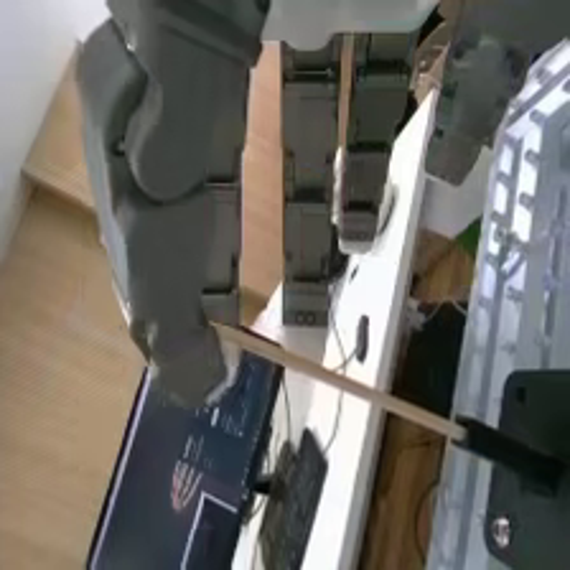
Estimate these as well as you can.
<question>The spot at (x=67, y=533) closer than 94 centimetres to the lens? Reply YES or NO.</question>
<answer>NO</answer>
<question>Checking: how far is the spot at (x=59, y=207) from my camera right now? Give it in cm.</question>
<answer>I'd estimate 250.5 centimetres.</answer>
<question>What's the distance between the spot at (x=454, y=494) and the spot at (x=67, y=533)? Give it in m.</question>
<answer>Around 2.823 metres.</answer>
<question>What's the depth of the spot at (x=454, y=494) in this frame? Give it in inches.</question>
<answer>Its depth is about 8.6 inches.</answer>
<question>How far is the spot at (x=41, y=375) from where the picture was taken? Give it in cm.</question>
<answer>About 236.8 centimetres.</answer>
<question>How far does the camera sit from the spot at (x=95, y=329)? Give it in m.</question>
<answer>Somewhere near 2.468 metres.</answer>
